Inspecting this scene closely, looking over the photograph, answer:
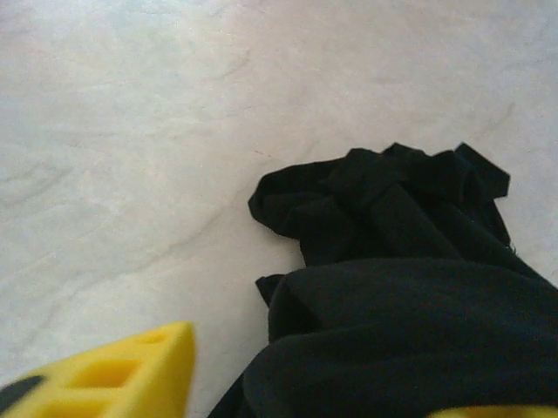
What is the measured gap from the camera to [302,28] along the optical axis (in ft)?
1.432

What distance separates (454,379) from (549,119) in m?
0.528

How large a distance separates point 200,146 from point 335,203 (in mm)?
153

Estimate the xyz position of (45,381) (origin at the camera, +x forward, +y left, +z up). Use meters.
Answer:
(0.062, 0.042, -0.032)

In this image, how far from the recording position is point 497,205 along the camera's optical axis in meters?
0.390

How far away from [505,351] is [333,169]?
28.6 centimetres

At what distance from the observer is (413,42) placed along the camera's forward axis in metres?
0.457

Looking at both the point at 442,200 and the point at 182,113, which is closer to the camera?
the point at 442,200

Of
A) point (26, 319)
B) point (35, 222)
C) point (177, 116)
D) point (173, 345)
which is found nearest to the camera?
point (173, 345)

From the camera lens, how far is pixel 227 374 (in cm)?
29.2

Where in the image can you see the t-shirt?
(410, 322)

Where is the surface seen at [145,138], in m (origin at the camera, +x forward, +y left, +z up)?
(0.354, 0.134, 0.074)

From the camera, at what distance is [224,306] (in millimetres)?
311

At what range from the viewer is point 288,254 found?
13.18 inches

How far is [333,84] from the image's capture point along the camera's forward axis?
0.413 metres

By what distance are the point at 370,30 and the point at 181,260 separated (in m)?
0.383

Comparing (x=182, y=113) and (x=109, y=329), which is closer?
(x=109, y=329)

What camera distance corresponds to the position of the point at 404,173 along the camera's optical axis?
299mm
